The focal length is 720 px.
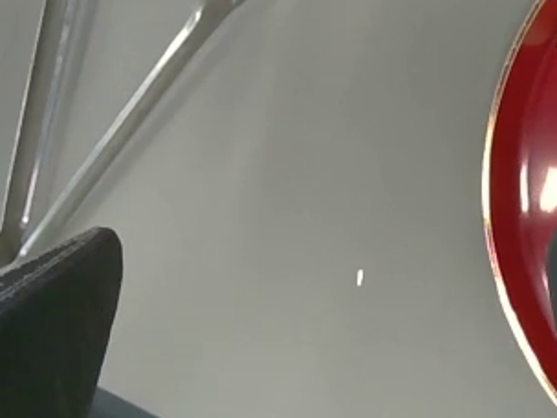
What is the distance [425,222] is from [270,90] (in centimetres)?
11.4

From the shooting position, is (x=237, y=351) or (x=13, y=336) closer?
(x=13, y=336)

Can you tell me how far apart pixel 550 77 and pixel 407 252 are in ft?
0.365

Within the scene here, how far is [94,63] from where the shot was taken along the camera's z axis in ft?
1.497

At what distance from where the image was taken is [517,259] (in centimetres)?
32.6

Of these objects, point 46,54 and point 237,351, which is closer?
point 237,351

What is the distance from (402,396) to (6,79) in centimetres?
32.8

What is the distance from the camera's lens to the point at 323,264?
0.386m

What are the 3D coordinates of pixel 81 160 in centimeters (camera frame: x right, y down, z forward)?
(-12.2, -3.1, 46.2)

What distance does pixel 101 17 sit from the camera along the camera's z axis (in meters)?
0.453

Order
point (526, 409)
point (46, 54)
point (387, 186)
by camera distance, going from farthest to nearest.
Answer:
1. point (46, 54)
2. point (387, 186)
3. point (526, 409)

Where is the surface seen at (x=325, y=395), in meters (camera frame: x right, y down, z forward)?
(0.026, 0.097, 0.387)

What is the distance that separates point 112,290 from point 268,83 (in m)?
0.266

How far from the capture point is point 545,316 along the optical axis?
1.066 ft

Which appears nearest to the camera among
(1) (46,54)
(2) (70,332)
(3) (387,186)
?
(2) (70,332)

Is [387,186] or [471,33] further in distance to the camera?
[387,186]

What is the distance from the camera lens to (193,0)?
1.383ft

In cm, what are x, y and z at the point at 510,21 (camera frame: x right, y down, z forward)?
(11.4, -9.2, 33.6)

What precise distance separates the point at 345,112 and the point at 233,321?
133mm

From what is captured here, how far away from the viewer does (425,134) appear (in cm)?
35.8

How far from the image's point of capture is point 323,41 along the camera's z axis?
0.383 metres

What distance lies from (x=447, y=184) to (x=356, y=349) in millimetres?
98

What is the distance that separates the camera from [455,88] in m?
0.350
